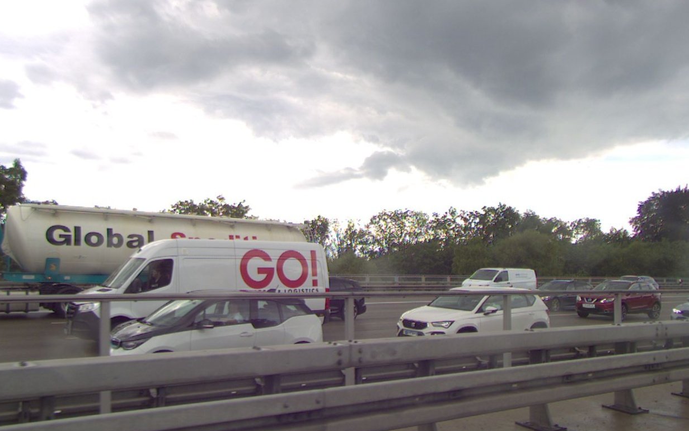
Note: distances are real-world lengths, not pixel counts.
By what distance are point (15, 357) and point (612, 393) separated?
1026cm

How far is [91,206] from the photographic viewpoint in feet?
62.5

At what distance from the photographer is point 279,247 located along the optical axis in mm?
14737

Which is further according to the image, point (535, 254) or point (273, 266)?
point (535, 254)

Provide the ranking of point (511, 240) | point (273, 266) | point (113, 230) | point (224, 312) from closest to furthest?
point (224, 312)
point (273, 266)
point (113, 230)
point (511, 240)

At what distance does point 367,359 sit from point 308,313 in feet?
21.0

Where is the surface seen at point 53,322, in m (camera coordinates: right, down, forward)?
(-8.67, 3.04, 15.43)

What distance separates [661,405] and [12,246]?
19.1 metres

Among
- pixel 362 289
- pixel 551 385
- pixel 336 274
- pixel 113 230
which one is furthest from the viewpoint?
pixel 113 230

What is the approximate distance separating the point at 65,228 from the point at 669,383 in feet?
58.0

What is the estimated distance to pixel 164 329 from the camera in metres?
8.34

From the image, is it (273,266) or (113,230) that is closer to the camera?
(273,266)

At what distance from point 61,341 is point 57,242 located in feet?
22.1

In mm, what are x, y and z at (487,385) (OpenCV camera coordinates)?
(1079, 1248, 4251)

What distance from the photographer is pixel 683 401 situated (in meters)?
6.01

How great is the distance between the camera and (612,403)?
18.5ft

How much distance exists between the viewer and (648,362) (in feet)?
18.1

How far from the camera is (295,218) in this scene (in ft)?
78.2

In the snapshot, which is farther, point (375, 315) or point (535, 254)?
point (535, 254)

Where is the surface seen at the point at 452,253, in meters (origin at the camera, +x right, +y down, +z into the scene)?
(15.12, 5.34, 80.34)

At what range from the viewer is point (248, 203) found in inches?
2239

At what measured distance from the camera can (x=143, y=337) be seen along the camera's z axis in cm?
815

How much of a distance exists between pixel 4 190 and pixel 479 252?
59.4m
